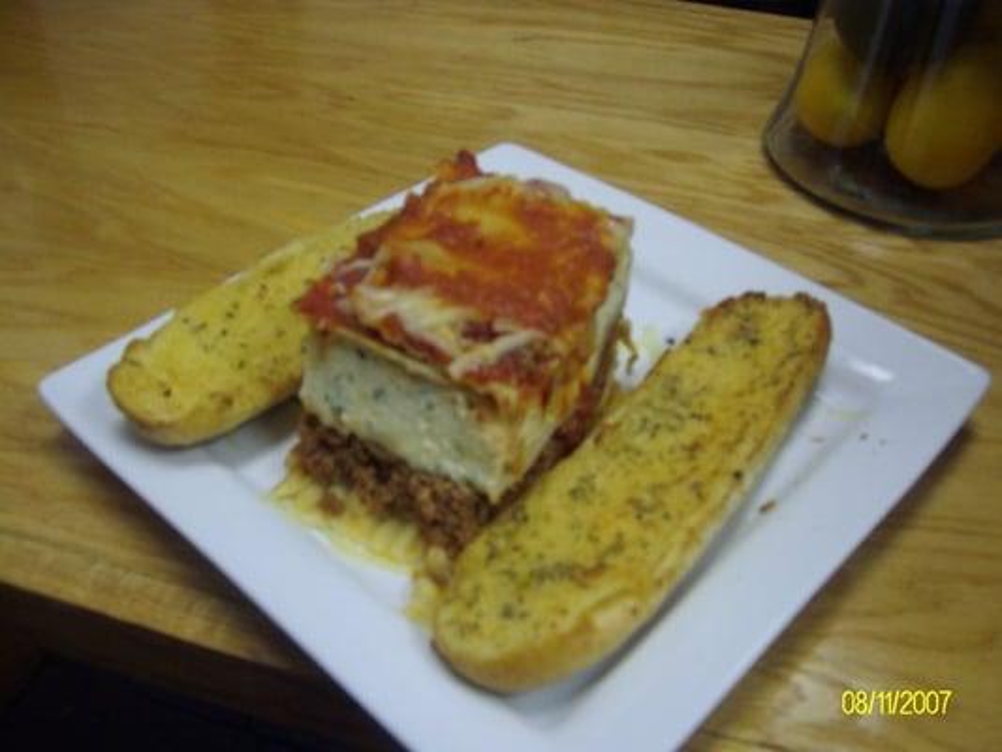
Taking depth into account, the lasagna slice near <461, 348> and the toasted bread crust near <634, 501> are 6.9 centimetres apart.
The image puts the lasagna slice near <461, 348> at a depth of 48.1 centimetres.
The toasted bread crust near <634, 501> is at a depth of 48.1 centimetres.
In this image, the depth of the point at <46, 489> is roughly 53.5 centimetres.
